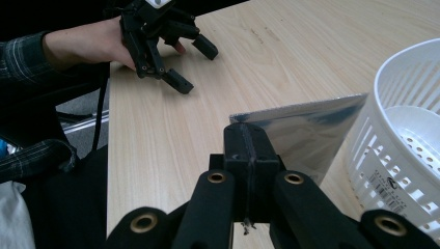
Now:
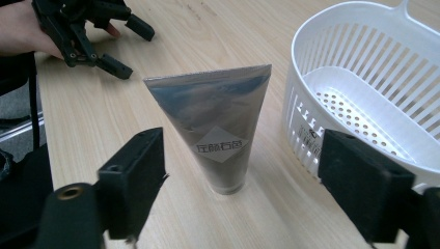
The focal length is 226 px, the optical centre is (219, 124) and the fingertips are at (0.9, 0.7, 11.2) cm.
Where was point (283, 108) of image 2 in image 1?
[349, 146]
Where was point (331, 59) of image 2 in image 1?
[412, 98]
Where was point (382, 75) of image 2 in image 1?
out of view
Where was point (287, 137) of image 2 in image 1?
[351, 178]
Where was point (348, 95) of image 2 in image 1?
[429, 141]
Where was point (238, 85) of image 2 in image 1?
[328, 116]
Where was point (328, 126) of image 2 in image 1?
[418, 178]
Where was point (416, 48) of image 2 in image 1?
out of view
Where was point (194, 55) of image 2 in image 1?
[254, 78]
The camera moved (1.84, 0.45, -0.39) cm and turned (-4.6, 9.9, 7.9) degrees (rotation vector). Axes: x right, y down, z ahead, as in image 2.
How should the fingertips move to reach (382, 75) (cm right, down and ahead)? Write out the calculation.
In image 1: out of view, so can't triangulate
Depth ≈ 21.6 cm
Right of the camera ≈ 15.7 cm
Down from the camera ≈ -4.8 cm
Offset = (right, down, depth) - fingertips = (15.7, -4.8, 21.6) - (0.9, 0.7, 11.2) = (14.8, -5.5, 10.4) cm
Is that point where the fingertips would close? no
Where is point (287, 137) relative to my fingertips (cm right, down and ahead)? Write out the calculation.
In image 1: (351, 178)
Lens distortion: small
Without the rotation = (351, 178) rotated by (4.6, -9.9, -7.9) degrees = (306, 141)
Parallax in x = 306 - 287 = 19 px
Pixels from centre = 306 - 219 = 87 px
Depth = (focal length × move right - pixels from centre × move ahead) / parallax = (226 × 1.84 - 87 × (-0.39)) / 19 = (415.84 - (-33.93)) / 19 = 449.77 / 19 = 23.7 cm
Right of the camera = (x - centre x) × depth / focal length = (287 - 219) × 23.7 / 226 = 7.1 cm
Down from the camera = (y - centre y) × depth / focal length = (137 - 124) × 23.7 / 226 = 1.4 cm
Offset = (right, down, depth) - fingertips = (7.1, 1.4, 23.7) - (0.9, 0.7, 11.2) = (6.2, 0.7, 12.5) cm
Is that point where the fingertips would close? no
